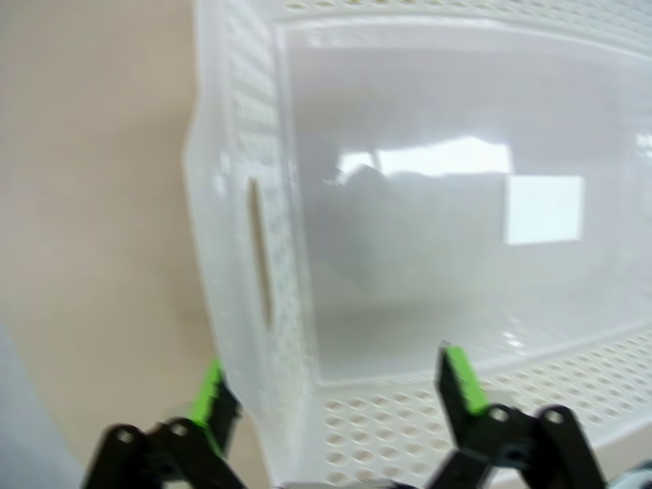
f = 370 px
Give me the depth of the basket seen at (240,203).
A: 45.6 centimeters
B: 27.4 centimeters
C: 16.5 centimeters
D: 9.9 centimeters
D
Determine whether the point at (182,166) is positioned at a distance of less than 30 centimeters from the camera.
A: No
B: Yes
B
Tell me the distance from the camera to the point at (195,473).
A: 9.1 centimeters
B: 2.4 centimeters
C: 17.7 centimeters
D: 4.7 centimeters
A
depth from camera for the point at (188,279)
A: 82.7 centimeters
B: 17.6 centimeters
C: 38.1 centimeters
B
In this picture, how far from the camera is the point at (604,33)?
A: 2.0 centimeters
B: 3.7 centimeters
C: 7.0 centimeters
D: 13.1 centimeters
D
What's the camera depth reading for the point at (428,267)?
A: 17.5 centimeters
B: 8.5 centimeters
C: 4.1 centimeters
A
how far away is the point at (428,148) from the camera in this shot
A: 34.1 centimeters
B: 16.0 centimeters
B
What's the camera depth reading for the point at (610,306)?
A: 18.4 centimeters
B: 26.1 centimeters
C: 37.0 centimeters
A
